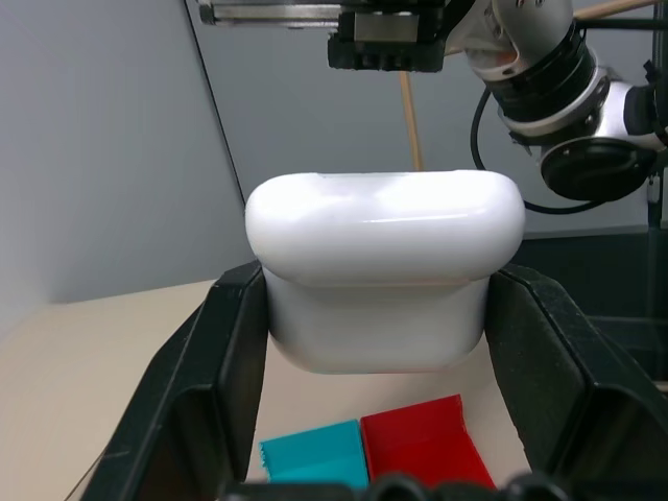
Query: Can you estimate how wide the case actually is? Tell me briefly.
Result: 4.6 cm, roughly.
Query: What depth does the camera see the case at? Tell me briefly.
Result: 7.4 cm.
